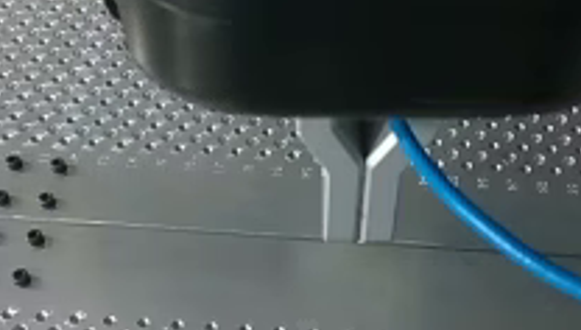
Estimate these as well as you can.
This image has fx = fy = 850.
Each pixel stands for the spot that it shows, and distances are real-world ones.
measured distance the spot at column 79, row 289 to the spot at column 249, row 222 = 11.4 centimeters
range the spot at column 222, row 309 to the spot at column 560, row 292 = 20.6 centimeters
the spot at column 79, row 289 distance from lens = 51.2 centimeters
